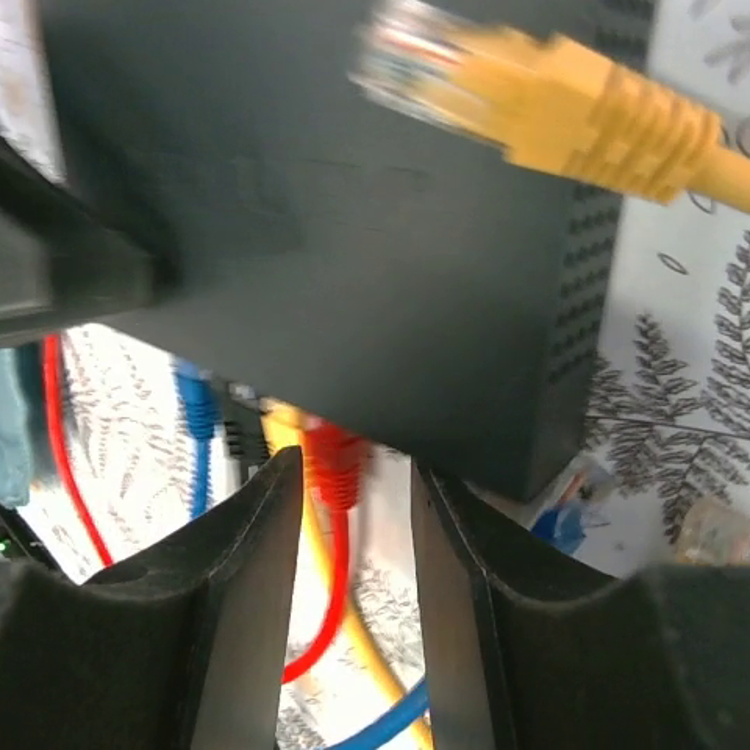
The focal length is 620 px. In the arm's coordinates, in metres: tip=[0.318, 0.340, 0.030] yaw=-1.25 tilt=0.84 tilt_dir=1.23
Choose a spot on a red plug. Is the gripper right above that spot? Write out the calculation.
Red plug: at (332, 453)
Where the gripper would land: (355, 461)
Error right in the image ≈ -0.012 m
Error up in the image ≈ -0.003 m
Image right, in the arm's axes = (cos(yaw), sin(yaw)) = (cos(-1.25), sin(-1.25)) = (0.315, -0.949)
Image up, in the arm's axes = (-sin(yaw), cos(yaw)) = (0.949, 0.315)
Move = error right · image right + error up · image up = -0.012 · (0.315, -0.949) + (-0.003) · (0.949, 0.315) = (-0.007, 0.010) m
Target = tip + move = (0.318, 0.340) + (-0.007, 0.010) = (0.311, 0.350) m
Length of the move = √((-0.007)² + 0.010²) = 0.012 m
Lined up (within 0.02 m)? 0.012 < 0.02, so yes
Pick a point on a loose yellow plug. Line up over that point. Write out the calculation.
Loose yellow plug: at (549, 110)
Where the gripper would land: (355, 461)
Error right in the image ≈ 0.051 m
Error up in the image ≈ 0.077 m
Image right, in the arm's axes = (cos(yaw), sin(yaw)) = (cos(-1.25), sin(-1.25)) = (0.315, -0.949)
Image up, in the arm's axes = (-sin(yaw), cos(yaw)) = (0.949, 0.315)
Move = error right · image right + error up · image up = 0.051 · (0.315, -0.949) + 0.077 · (0.949, 0.315) = (0.089, -0.024) m
Target = tip + move = (0.318, 0.340) + (0.089, -0.024) = (0.407, 0.316) m
Length of the move = √(0.089² + (-0.024)²) = 0.092 m
Already lined up (within 0.02 m)? 0.092 ≥ 0.02, so no
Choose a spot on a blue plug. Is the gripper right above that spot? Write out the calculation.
Blue plug: at (197, 413)
Where the gripper would land: (355, 461)
Error right in the image ≈ -0.066 m
Error up in the image ≈ -0.008 m (measured parallel to the ground, though from here the point appears above the landing spot)
Image right, in the arm's axes = (cos(yaw), sin(yaw)) = (cos(-1.25), sin(-1.25)) = (0.315, -0.949)
Image up, in the arm's axes = (-sin(yaw), cos(yaw)) = (0.949, 0.315)
Move = error right · image right + error up · image up = -0.066 · (0.315, -0.949) + (-0.008) · (0.949, 0.315) = (-0.028, 0.060) m
Target = tip + move = (0.318, 0.340) + (-0.028, 0.060) = (0.290, 0.400) m
Length of the move = √((-0.028)² + 0.060²) = 0.066 m
Lined up (within 0.02 m)? 0.066 ≥ 0.02, so no
